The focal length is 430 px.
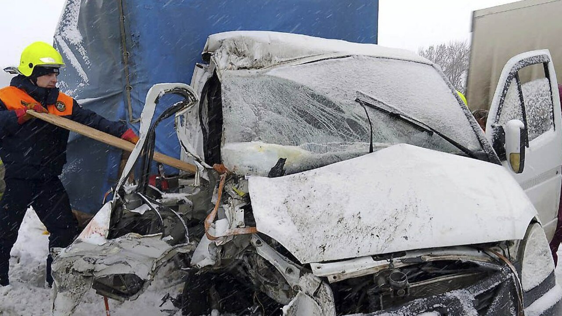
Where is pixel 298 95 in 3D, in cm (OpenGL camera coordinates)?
(11, 39, -271)

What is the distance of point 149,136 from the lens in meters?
2.55

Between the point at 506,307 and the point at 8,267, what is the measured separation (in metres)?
3.87

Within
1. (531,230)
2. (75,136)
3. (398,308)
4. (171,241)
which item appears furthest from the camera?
(75,136)

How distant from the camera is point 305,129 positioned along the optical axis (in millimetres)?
2607

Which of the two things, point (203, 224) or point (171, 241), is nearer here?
point (171, 241)

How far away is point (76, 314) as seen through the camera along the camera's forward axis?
3.40 m

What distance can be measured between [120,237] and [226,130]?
0.85 meters

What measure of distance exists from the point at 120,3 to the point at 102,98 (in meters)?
1.03

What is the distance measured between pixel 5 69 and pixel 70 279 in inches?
97.7

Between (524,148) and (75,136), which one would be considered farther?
(75,136)

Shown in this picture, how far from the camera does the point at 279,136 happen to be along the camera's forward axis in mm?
2555

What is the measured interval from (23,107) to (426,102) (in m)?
3.27

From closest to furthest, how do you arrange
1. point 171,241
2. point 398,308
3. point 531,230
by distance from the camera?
point 398,308, point 531,230, point 171,241

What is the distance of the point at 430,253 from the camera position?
75.1 inches

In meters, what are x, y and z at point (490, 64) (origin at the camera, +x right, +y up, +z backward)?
(2.77, 1.23, -5.67)

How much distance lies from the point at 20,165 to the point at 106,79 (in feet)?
4.40

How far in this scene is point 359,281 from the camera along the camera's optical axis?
1982 millimetres

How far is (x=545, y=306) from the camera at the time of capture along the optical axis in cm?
216

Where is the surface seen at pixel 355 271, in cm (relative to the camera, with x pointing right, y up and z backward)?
(31, -48, -181)

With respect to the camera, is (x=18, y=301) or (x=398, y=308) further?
(x=18, y=301)

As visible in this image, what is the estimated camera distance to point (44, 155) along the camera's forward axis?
151 inches

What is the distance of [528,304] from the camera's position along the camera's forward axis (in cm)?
211
